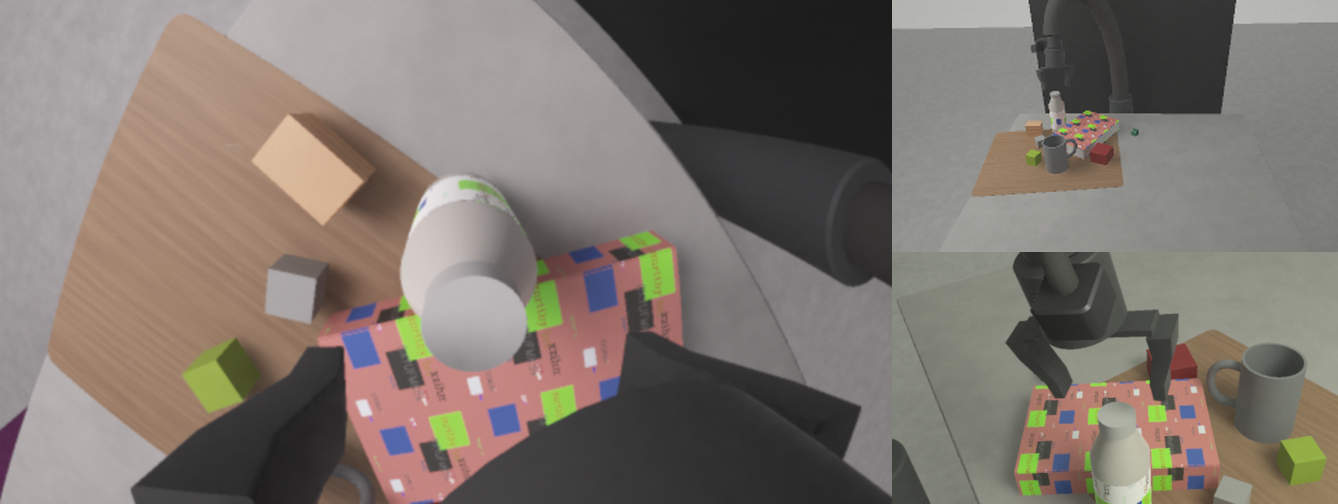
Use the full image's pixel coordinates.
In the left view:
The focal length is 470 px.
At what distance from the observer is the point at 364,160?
0.25 meters

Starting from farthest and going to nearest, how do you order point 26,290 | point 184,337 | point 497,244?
point 26,290, point 184,337, point 497,244

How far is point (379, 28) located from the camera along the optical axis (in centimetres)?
23.2

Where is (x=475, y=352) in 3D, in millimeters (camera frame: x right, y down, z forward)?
(9, 29, 133)

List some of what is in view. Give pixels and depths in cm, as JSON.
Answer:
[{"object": "bottle", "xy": [471, 291], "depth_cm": 12.8}, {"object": "block", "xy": [312, 164], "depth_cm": 21.3}, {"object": "cube", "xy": [295, 288], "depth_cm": 24.6}, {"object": "book", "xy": [489, 412], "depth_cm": 26.0}]

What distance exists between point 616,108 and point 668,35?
0.73 meters

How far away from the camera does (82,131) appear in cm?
110.5

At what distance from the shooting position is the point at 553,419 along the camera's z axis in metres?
0.26

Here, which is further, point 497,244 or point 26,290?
point 26,290

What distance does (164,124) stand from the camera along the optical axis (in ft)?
0.80

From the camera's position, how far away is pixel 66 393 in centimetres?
31.1

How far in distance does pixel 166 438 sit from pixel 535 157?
0.35m

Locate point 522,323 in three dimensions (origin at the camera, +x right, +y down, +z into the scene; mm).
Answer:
(22, 20, 130)

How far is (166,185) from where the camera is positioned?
25.6 cm

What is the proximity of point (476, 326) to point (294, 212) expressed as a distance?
16.8cm

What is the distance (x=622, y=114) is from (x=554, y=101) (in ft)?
0.13

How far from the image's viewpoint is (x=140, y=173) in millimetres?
253

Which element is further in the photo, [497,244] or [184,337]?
[184,337]
